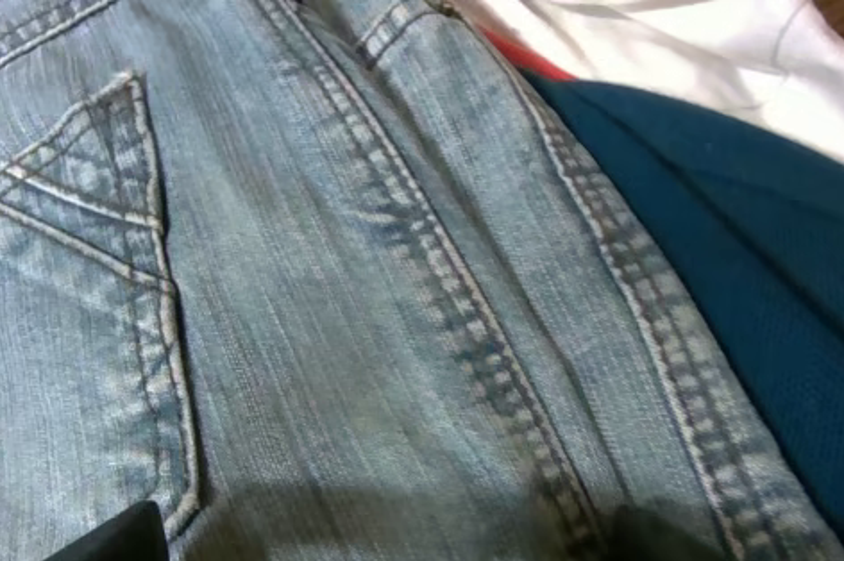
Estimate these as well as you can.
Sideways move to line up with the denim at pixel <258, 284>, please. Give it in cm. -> 3.0 centimetres left
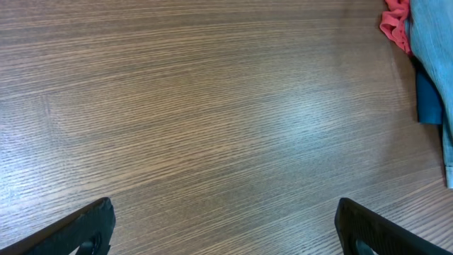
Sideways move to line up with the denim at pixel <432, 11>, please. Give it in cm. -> 29.3 centimetres right
